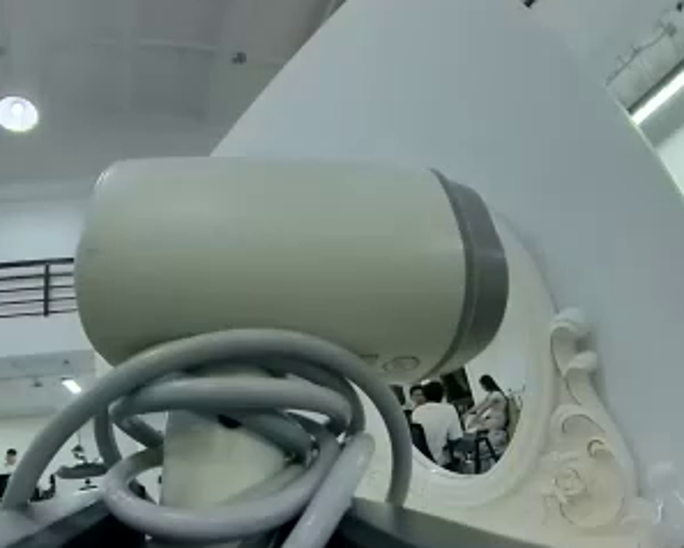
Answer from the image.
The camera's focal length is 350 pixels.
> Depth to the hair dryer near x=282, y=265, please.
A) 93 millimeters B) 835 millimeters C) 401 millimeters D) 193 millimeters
A
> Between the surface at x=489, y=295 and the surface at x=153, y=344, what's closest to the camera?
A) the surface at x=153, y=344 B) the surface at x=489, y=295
A
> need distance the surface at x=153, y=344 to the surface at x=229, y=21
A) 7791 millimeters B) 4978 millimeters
B
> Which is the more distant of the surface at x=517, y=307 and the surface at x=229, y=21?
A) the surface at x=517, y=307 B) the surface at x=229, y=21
B
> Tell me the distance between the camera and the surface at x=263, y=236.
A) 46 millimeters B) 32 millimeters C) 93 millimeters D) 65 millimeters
C
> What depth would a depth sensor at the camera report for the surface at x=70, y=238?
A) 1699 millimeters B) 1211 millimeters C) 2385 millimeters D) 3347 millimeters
D
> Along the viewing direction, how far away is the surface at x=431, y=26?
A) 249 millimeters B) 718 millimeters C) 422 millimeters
B
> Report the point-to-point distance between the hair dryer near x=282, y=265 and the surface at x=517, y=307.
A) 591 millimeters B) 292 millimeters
A
